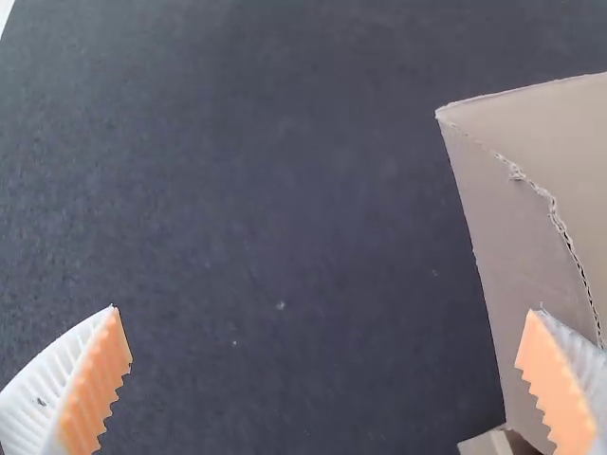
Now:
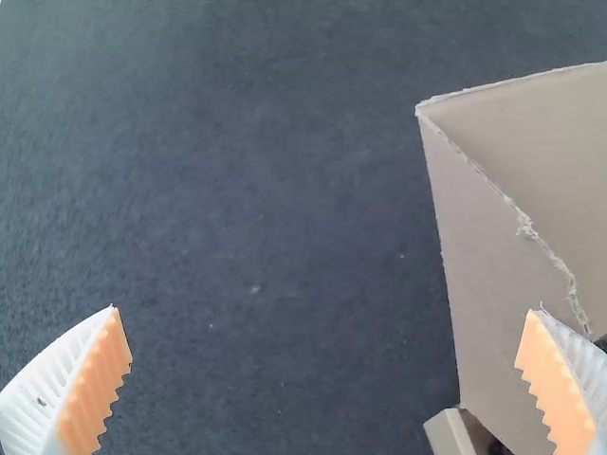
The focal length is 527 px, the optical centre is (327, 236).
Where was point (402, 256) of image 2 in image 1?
[433, 272]
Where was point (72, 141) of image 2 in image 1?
[88, 149]
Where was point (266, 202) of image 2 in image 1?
[293, 215]
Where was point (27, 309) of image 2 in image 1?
[39, 321]
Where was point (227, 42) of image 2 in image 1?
[249, 52]
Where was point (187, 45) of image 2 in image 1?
[208, 54]
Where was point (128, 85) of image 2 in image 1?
[147, 94]
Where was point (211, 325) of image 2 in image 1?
[234, 342]
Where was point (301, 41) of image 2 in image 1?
[325, 52]
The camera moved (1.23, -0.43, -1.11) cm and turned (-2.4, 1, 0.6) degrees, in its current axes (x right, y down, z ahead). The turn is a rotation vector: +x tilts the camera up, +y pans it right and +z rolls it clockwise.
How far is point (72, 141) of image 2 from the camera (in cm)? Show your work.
Match in image 1: (88, 149)
Lens distortion: too large to triangulate
Depth by eye ≈ 39.1 cm
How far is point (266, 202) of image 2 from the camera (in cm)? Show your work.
Match in image 1: (293, 215)
Lens distortion: small
With the camera's turn undone = (293, 215) rotated by (2.4, -1, -0.6) degrees = (283, 193)
Parallax in x = 283 - 266 = 17 px
Pixels from centre = 283 - 327 = -44 px
Depth = (focal length * move right - pixels from centre * move ahead) / parallax = (527 * 1.23 - (-44) * (-1.11)) / 17 = (648.21 - 48.84) / 17 = 599.37 / 17 = 35.3 cm
